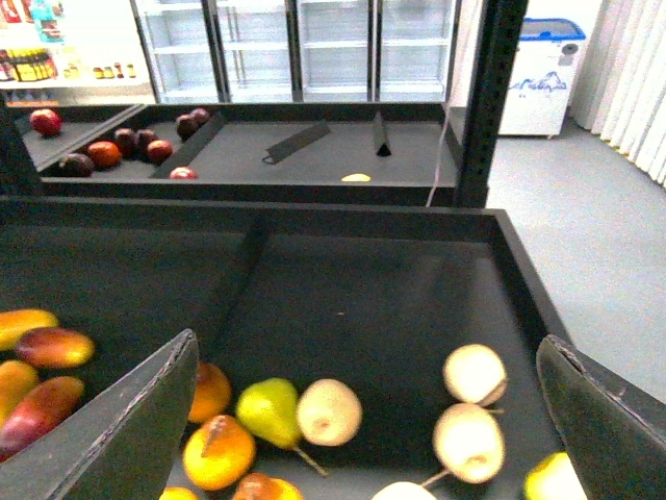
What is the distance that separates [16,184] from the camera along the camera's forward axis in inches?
39.35

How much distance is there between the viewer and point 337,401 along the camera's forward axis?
49.1 centimetres

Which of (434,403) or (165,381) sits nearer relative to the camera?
(165,381)

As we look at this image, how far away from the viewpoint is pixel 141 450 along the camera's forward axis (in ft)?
0.247

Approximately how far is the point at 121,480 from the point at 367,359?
0.585 m

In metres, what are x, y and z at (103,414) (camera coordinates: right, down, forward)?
(-0.039, 0.027, 0.070)

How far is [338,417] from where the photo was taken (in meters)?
0.482

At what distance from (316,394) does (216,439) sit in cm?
12.4

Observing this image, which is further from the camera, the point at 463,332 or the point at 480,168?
the point at 480,168

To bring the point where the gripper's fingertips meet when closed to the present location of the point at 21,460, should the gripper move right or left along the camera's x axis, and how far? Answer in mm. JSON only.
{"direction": "left", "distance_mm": 53}

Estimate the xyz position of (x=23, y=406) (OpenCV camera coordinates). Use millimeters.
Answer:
(-374, 183, 496)

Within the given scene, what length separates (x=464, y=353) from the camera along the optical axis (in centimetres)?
54.6

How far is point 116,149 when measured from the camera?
4.248ft

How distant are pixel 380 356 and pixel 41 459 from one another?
604 mm

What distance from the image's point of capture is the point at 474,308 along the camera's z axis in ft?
2.378

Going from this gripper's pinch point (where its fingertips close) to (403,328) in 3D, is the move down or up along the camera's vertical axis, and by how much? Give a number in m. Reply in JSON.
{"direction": "down", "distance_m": 0.100}

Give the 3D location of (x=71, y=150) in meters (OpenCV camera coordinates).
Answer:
(-0.805, -0.321, 1.262)

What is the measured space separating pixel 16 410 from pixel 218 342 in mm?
265

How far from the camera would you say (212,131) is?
5.082 ft

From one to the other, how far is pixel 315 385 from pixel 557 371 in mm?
453

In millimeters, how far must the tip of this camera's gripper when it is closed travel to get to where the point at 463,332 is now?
621

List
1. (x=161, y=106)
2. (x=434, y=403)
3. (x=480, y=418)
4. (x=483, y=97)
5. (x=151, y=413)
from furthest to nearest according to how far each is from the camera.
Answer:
(x=161, y=106), (x=483, y=97), (x=434, y=403), (x=480, y=418), (x=151, y=413)

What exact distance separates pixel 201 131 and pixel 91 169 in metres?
0.391

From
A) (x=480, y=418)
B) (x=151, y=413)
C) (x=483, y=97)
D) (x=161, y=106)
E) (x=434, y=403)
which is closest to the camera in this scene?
(x=151, y=413)

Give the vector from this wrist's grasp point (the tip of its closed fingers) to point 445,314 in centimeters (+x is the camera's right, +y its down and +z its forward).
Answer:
(18.6, 7.9, 61.5)

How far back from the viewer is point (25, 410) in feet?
1.615
